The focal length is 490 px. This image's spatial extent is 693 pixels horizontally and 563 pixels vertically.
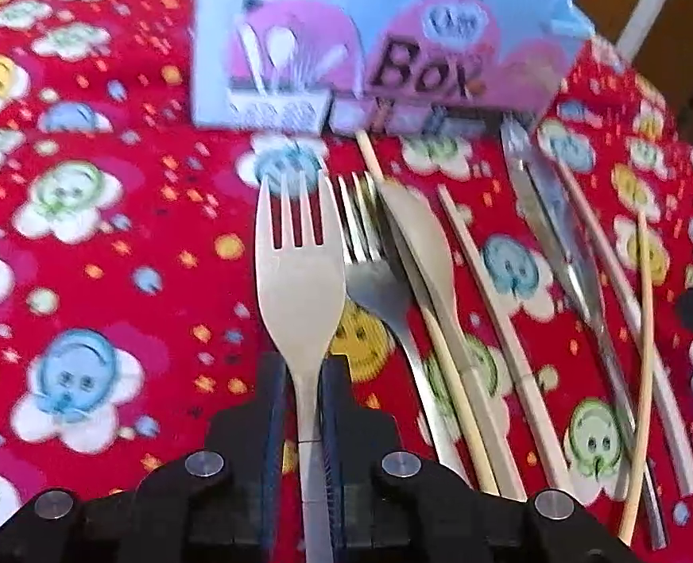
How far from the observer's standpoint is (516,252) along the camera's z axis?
0.632 feet

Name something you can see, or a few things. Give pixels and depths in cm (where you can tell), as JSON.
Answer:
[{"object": "pale fork", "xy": [300, 270]}, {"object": "blue utensil box", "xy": [367, 16], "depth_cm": 16.4}]

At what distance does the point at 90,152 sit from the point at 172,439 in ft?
0.394

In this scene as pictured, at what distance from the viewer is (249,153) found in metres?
0.190

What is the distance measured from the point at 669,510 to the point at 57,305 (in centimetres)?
22.6

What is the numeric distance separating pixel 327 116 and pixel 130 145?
0.276ft

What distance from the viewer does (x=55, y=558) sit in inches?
2.13

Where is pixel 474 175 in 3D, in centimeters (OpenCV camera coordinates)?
(5.9, -4.7, 21.5)

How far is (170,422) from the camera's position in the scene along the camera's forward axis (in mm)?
128

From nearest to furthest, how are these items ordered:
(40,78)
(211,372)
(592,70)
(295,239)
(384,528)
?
(384,528) < (211,372) < (295,239) < (40,78) < (592,70)

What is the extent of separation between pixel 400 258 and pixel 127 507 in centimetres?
12.6

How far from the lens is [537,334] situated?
17.2 centimetres

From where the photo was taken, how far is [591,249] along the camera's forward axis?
0.677ft

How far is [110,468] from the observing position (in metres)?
0.115

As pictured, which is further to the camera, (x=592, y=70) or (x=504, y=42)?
(x=592, y=70)

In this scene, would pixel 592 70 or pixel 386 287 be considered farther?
pixel 592 70

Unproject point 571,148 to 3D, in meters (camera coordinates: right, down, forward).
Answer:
(0.127, -0.072, 0.247)

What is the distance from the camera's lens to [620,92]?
12.78 inches
